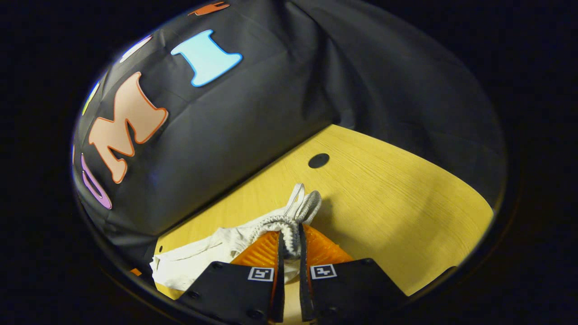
For this image, determine the depth of pixel [309, 61]. In cm, please. Answer in JSON.

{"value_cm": 33.4}

How far is pixel [386, 236] from me, looking through this camera, in cm? Answer in JSON.

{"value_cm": 14.0}

Which is the far one, pixel [265, 205] or pixel [370, 230]? Answer in JSON.

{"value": "pixel [265, 205]"}

Please compute the straight-line distance between pixel [309, 61] and pixel [265, 205]. In cm, please. Answer in JSON.

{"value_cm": 48.1}

What's the camera-distance offset of pixel [243, 212] beyond pixel [314, 234], in cm? Answer in JSON.

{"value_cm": 21.3}

